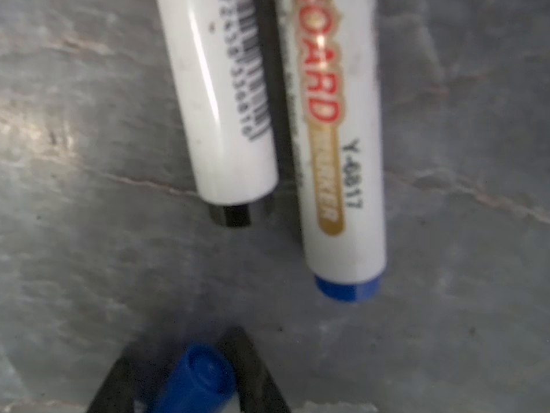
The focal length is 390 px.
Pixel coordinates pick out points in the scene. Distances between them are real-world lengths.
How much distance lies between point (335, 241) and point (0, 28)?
6.7 centimetres

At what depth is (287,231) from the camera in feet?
0.28

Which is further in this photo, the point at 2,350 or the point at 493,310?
the point at 493,310

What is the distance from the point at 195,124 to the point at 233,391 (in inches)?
2.10

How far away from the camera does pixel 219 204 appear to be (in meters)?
0.07

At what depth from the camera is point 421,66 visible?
0.07 metres

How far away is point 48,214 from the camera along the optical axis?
7.2cm

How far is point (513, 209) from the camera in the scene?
3.66 inches

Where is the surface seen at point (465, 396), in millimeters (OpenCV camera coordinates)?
(45, 43, 117)

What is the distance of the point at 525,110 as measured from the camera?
0.272 feet

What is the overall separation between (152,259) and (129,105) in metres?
0.03

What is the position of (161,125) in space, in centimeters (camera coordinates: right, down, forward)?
(-2.1, -1.4, 6.9)

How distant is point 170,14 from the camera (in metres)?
0.05

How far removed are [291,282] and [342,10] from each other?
55mm

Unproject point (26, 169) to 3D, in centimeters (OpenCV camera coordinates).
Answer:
(-4.8, -0.6, 6.7)

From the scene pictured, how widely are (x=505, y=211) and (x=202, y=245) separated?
0.204 feet

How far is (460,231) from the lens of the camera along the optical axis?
3.66 inches

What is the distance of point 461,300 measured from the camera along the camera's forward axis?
0.334ft

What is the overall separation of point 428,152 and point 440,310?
38 millimetres

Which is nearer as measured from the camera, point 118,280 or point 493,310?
point 118,280
